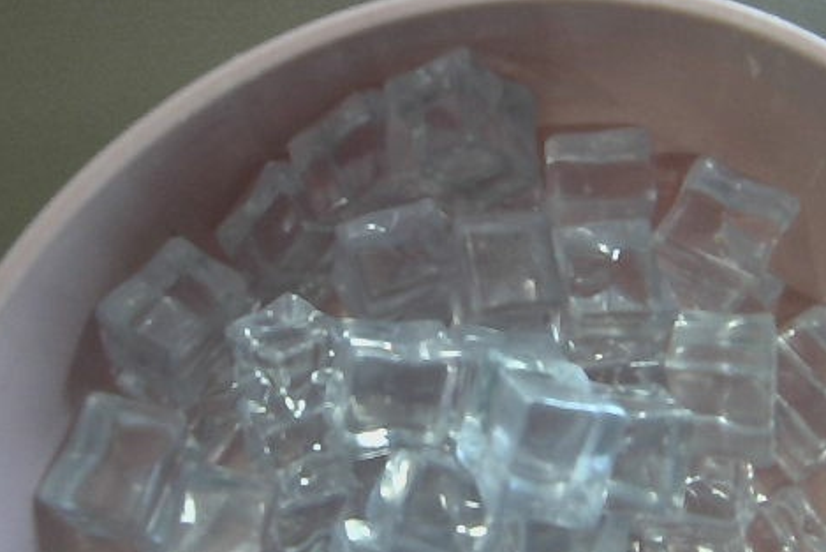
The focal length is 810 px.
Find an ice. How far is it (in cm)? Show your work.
Pixel: (108, 473)
Opposite edges: (82, 530), (140, 403)
Size in the image = √((140 − 82)² + (530 − 403)²) = 140 px
Physical size ≈ 2.7 cm
Distance from the camera = focal length × physical size / size in the image = 810 × 2.7 / 140 = 15.6 cm
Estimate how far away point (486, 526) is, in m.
0.167
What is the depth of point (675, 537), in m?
0.178
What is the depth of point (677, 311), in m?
0.172
